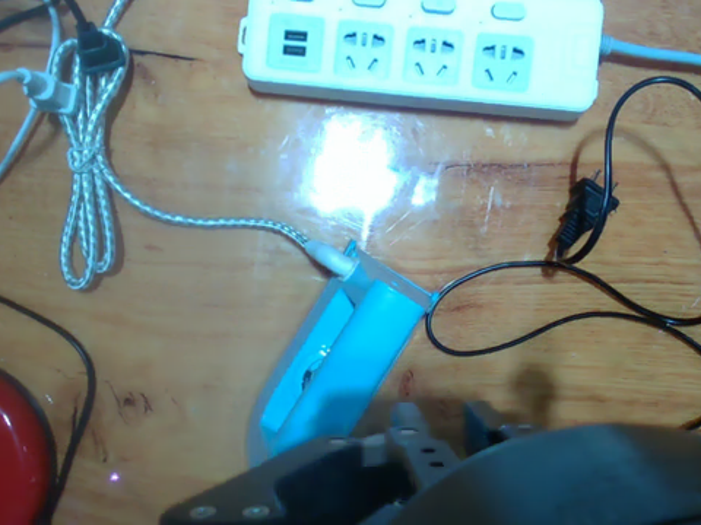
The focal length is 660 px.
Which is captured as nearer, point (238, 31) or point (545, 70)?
point (545, 70)

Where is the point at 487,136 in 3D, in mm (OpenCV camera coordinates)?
(89, -82, 433)

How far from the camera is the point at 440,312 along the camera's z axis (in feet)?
1.419

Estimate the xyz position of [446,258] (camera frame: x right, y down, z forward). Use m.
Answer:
(0.062, -0.002, 0.433)

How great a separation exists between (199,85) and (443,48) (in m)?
0.159

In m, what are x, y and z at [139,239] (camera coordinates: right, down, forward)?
(-0.140, -0.015, 0.434)

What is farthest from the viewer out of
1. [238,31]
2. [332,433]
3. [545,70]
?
[238,31]

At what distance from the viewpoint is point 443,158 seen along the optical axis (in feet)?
1.419

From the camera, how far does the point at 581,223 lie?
0.413 metres

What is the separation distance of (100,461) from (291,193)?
0.218 metres

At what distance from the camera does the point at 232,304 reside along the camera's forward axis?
43.3cm

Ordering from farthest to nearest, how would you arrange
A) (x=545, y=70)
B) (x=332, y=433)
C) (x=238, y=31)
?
(x=238, y=31) → (x=545, y=70) → (x=332, y=433)

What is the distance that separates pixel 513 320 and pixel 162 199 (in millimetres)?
243

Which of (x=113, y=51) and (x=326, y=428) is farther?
(x=113, y=51)

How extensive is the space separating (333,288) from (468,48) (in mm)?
165

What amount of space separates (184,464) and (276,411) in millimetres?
94

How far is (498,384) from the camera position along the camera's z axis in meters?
0.433

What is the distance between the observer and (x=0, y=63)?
434 millimetres

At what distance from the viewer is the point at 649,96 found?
43.3cm

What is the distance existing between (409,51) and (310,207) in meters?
0.115

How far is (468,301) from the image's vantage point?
43.2 cm

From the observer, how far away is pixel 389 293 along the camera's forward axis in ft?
1.119

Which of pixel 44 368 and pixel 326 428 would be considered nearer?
pixel 326 428
